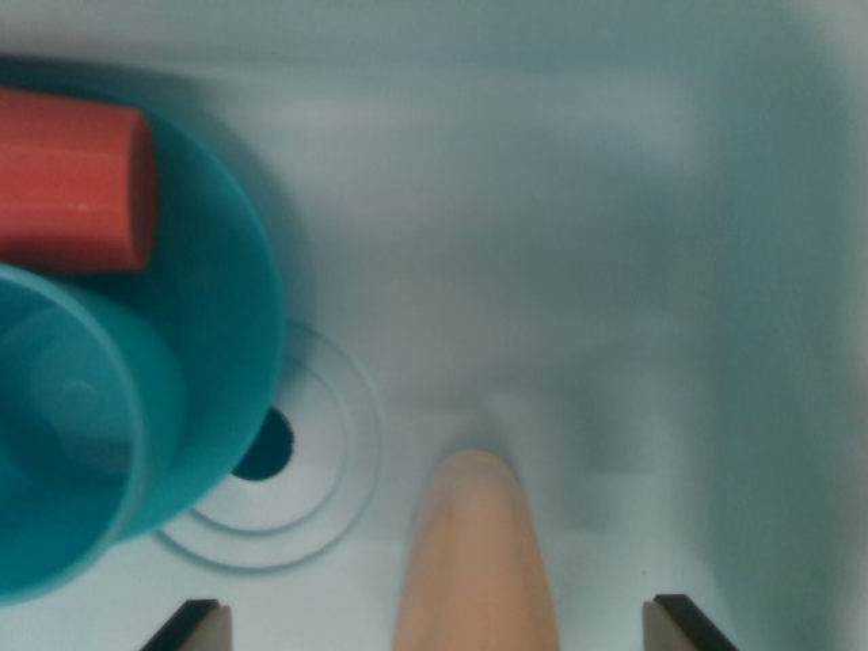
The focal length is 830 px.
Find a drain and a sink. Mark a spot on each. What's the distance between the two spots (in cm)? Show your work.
Drain: pixel (271, 448), depth ≈ 18.6 cm
Sink: pixel (570, 217), depth ≈ 17.9 cm
Offset across the image ≈ 8.3 cm
Depth offset = 18.6 - 17.9 = 0.7 cm
Straight-line distance = sqrt(offset across the image^2 + depth offset^2) = sqrt(8.3^2 + 0.7^2) = 8.3 cm
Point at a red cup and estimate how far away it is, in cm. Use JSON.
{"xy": [71, 183], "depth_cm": 14.5}
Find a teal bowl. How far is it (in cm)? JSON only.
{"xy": [224, 312], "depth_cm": 17.3}
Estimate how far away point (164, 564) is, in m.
0.189
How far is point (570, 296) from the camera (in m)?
0.181
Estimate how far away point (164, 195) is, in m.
0.170
